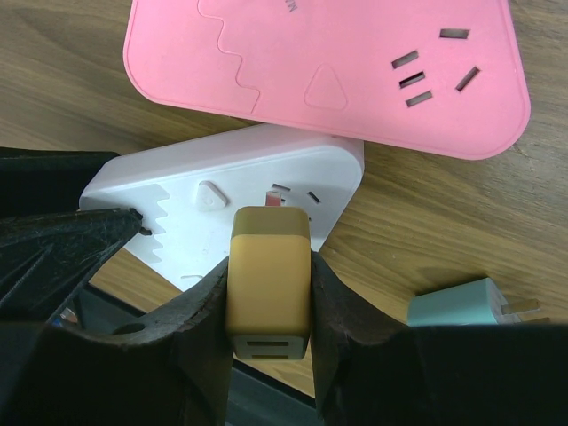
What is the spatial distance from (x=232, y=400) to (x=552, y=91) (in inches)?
15.26

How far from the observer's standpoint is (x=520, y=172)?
0.464 ft

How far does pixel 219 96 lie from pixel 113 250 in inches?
3.71

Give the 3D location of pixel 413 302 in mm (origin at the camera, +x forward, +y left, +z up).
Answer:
(196, -71, -49)

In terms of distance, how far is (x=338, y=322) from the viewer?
0.077 m

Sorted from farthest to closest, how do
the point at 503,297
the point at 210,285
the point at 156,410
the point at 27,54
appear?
the point at 27,54, the point at 503,297, the point at 210,285, the point at 156,410

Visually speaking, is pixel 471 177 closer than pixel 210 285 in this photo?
No

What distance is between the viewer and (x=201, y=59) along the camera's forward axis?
0.427ft

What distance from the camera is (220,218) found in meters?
0.169

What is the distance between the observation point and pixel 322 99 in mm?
124

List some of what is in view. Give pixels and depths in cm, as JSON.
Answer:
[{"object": "yellow plug", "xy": [268, 275], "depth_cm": 10.9}]

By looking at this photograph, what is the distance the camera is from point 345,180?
0.142 meters

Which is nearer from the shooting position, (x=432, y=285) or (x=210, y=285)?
(x=210, y=285)

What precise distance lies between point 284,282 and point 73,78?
0.188 m

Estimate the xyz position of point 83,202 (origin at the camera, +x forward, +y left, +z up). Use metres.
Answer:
(0.180, 0.104, 0.007)

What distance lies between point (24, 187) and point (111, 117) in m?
0.063

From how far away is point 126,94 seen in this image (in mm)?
196

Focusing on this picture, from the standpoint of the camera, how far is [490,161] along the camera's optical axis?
143 mm
